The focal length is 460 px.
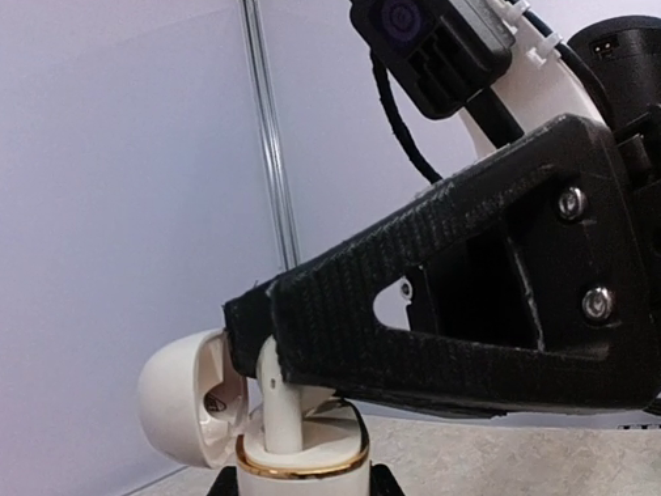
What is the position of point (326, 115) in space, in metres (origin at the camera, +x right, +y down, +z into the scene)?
(-0.006, -0.265, 0.905)

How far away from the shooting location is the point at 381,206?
0.857 m

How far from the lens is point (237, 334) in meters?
0.080

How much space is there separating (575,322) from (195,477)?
0.707m

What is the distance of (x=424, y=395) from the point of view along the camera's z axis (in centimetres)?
7.6

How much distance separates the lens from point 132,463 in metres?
0.645

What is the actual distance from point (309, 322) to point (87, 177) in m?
0.701

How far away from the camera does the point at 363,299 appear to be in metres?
0.075

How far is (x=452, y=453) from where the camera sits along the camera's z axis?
2.038ft

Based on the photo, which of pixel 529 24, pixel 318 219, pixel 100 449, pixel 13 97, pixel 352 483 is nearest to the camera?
pixel 352 483

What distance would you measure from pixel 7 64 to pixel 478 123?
2.332 feet

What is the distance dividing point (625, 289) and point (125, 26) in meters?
0.873

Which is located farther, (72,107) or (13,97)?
(72,107)

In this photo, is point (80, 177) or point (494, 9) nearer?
point (494, 9)

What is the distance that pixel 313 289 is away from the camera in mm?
74

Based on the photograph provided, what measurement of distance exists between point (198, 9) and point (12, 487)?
3.098 feet

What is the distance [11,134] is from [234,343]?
67.4 centimetres

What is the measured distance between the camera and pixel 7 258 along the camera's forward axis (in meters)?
0.534

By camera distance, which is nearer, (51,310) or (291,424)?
(291,424)

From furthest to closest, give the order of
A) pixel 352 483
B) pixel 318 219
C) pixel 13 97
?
pixel 318 219 → pixel 13 97 → pixel 352 483

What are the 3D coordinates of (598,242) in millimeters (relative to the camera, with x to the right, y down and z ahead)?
(55, -1, 83)

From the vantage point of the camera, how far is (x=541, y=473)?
1.668ft

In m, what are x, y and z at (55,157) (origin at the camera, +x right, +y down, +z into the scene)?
(-0.415, -0.140, 0.608)
